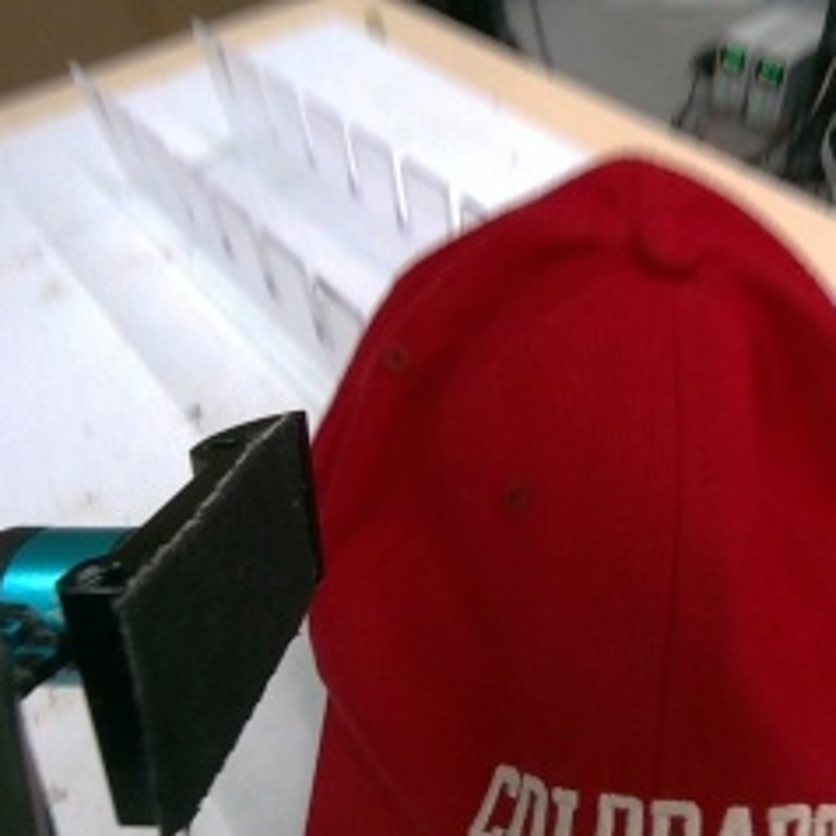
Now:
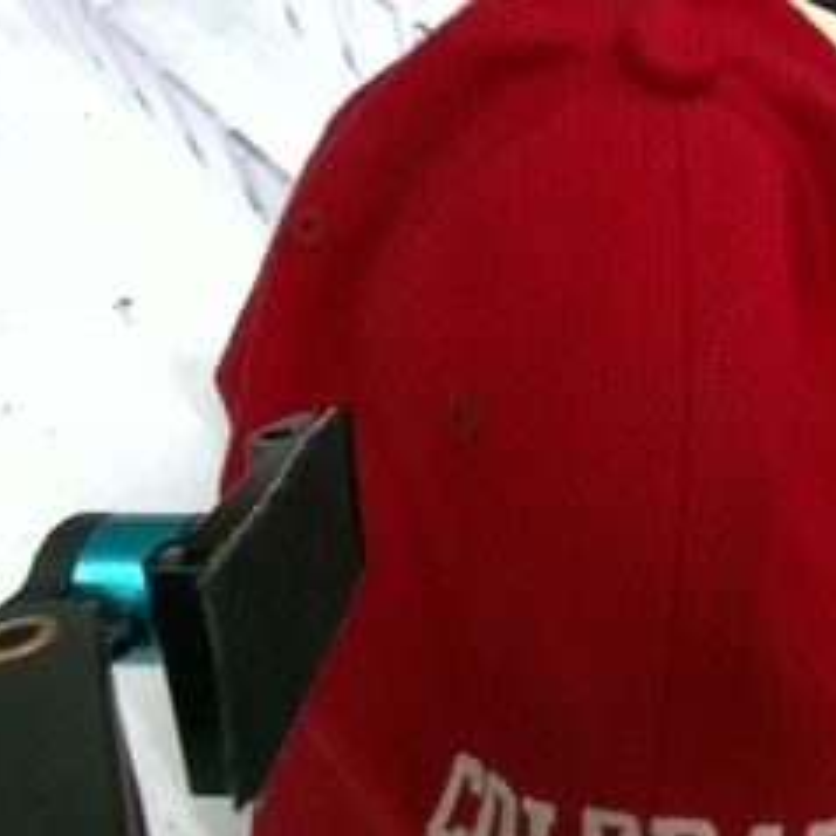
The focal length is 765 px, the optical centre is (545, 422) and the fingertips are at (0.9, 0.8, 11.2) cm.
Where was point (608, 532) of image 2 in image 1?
[623, 586]
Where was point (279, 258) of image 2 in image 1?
[371, 379]
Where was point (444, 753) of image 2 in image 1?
[486, 769]
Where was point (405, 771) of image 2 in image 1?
[451, 787]
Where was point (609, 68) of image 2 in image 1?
[624, 259]
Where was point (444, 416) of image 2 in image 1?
[503, 496]
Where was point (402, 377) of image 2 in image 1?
[471, 473]
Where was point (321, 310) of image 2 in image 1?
[404, 423]
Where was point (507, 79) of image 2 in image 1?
[552, 261]
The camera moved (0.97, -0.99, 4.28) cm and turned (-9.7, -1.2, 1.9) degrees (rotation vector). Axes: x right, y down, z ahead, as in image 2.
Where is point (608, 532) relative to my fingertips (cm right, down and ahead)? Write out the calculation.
Match in image 1: (623, 586)
Lens distortion: small
Corrected for the turn = (623, 586) rotated by (9.7, 1.2, -1.9) degrees = (641, 451)
Parallax in y = 451 - 532 = -81 px
Pixels from centre = 451 - 422 = 29 px
Depth = (focal length * move down - pixels from centre * move ahead) / parallax = (765 * (-0.99) - 29 * 4.28) / (-81) = (-757.35 - 124.12) / (-81) = -881.47 / (-81) = 10.9 cm
Right of the camera = (x - centre x) * depth / focal length = (608 - 545) * 10.9 / 765 = 0.9 cm
Down from the camera = (y - centre y) * depth / focal length = (532 - 422) * 10.9 / 765 = 1.6 cm
From the fingertips = (right, down, depth) - fingertips = (0.9, 1.6, 10.9) - (0.9, 0.8, 11.2) = (0.0, 0.8, -0.3) cm
Between the fingers? yes
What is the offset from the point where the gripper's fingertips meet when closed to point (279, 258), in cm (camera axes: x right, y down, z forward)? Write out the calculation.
Match in image 1: (371, 379)
Lens distortion: small
Corrected for the turn = (371, 379) rotated by (9.7, 1.2, -1.9) degrees = (380, 253)
Parallax in x = 380 - 279 = 101 px
Pixels from centre = 380 - 545 = -165 px
Depth = (focal length * move right - pixels from centre * move ahead) / parallax = (765 * 0.97 - (-165) * 4.28) / 101 = (742.05 - (-706.2)) / 101 = 1448.25 / 101 = 14.3 cm
Right of the camera = (x - centre x) * depth / focal length = (279 - 545) * 14.3 / 765 = -5.0 cm
Down from the camera = (y - centre y) * depth / focal length = (258 - 422) * 14.3 / 765 = -3.1 cm
From the fingertips = (right, down, depth) - fingertips = (-5.0, -3.1, 14.3) - (0.9, 0.8, 11.2) = (-5.9, -3.9, 3.1) cm
Between the fingers? no
